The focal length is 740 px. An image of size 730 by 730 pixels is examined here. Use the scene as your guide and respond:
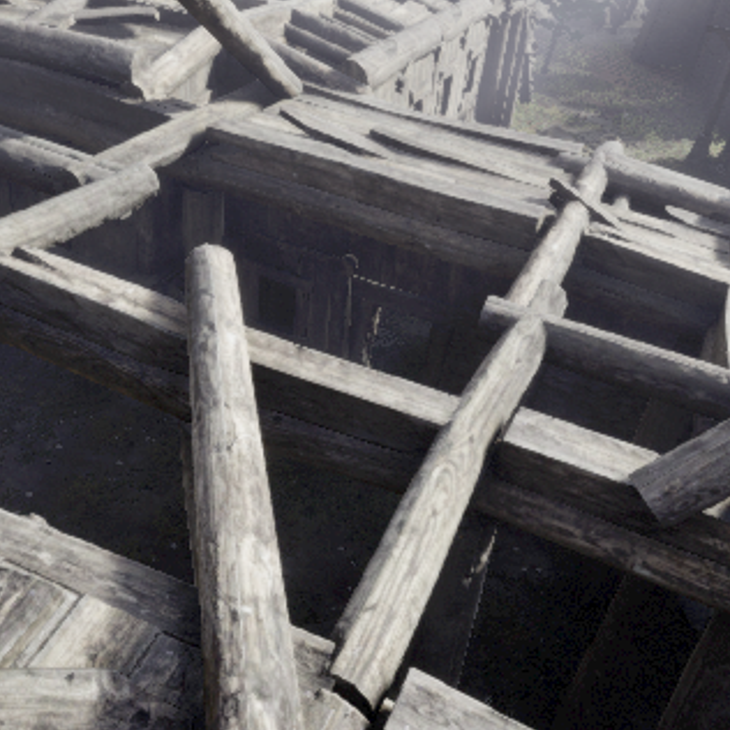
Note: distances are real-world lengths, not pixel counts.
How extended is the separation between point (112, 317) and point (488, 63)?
65.1 feet

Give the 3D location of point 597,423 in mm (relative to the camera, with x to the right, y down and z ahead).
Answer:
(3981, 1067, 12557)

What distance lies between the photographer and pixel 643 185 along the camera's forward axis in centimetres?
1000

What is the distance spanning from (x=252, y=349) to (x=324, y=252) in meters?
7.29

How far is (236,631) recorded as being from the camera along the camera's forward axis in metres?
3.30

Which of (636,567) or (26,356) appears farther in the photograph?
(26,356)

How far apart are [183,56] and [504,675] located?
982 centimetres

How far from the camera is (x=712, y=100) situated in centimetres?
3646

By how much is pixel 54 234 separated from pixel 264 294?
6.84 metres

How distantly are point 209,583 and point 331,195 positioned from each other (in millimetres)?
6662

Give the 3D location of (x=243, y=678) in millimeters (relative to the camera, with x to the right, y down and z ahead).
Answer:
(-529, 1379, 3105)

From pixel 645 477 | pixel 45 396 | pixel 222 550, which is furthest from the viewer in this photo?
pixel 45 396

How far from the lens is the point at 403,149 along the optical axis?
33.1 feet

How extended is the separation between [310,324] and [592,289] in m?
6.32

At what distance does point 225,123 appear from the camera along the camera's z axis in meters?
9.82

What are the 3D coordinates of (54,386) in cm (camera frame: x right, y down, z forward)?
(-555, 47, 1333)

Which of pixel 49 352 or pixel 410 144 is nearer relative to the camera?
pixel 49 352

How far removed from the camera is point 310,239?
42.7 ft

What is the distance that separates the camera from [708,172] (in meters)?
29.9

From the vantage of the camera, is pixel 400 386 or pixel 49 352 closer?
pixel 400 386

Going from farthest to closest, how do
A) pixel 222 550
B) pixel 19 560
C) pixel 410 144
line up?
pixel 410 144 > pixel 19 560 > pixel 222 550

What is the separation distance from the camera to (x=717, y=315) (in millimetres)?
8209

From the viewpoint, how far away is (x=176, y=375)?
6200 mm
